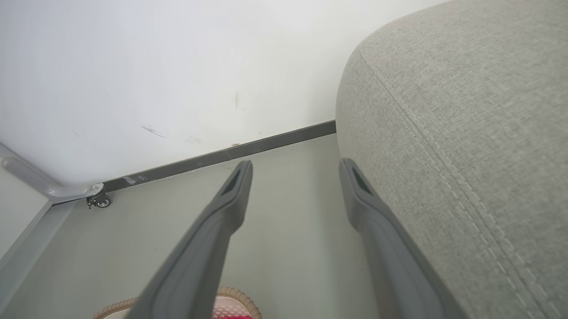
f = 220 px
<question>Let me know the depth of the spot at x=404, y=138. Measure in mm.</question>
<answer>163 mm</answer>
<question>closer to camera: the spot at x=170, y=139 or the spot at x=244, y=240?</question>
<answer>The spot at x=244, y=240</answer>
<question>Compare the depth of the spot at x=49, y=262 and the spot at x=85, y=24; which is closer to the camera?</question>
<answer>The spot at x=85, y=24</answer>
